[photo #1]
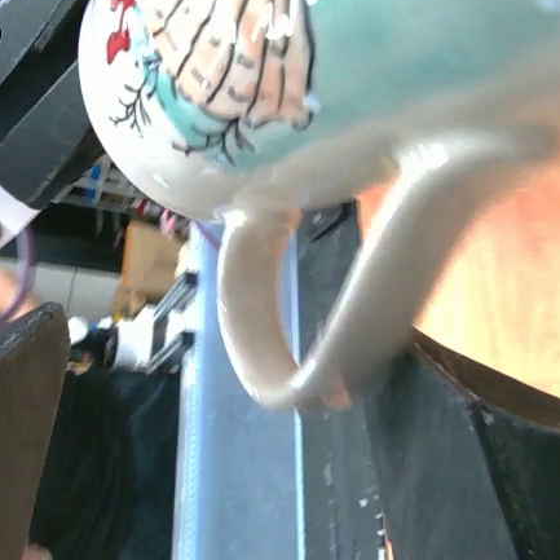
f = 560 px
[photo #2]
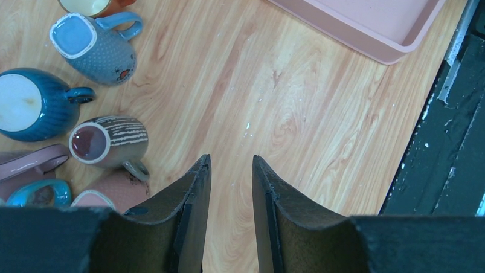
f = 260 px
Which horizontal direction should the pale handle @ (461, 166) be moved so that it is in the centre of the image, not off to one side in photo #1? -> left
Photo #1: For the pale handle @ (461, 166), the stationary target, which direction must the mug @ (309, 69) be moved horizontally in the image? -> right
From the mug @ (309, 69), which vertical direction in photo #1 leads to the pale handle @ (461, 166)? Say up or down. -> down
